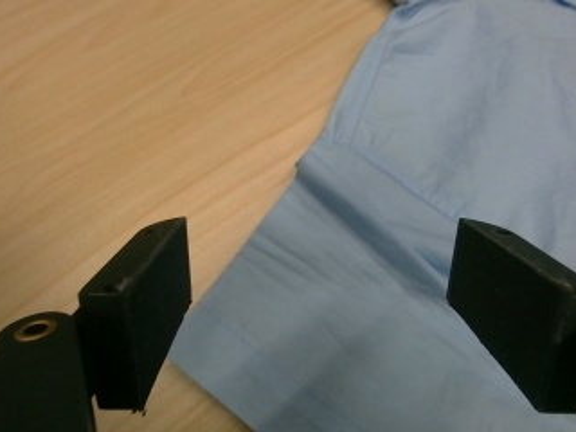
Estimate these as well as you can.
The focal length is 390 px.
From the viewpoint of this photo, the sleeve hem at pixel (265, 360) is 14.0 centimeters away.
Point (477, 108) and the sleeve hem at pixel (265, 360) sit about 15.2 centimeters from each other.
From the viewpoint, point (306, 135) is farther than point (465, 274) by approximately 9.1 centimeters.
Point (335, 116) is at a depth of 19.1 centimeters.
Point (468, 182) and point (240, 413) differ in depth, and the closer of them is point (240, 413).
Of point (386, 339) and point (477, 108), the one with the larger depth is point (477, 108).
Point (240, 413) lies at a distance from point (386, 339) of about 5.7 centimeters.
